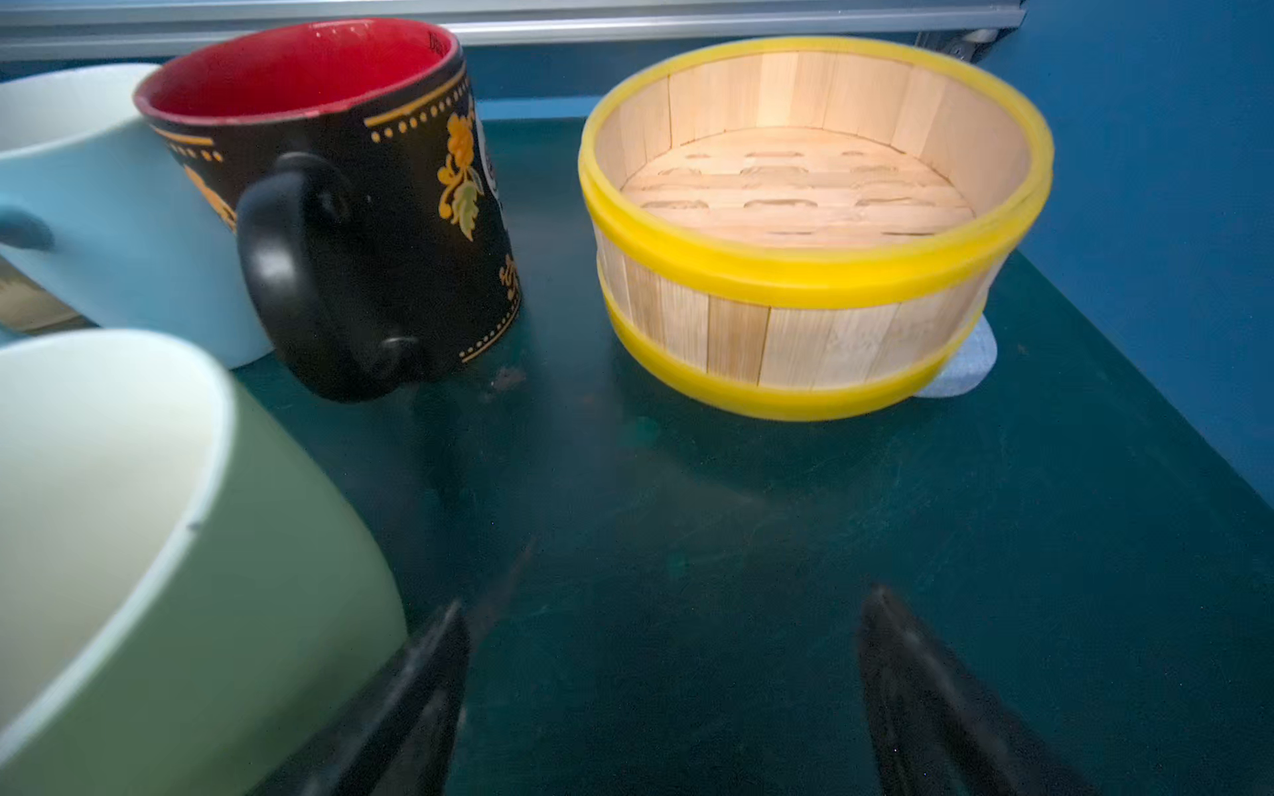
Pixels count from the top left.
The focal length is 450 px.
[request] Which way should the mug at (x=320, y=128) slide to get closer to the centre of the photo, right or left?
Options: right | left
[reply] right
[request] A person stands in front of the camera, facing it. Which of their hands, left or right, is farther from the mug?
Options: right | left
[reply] left
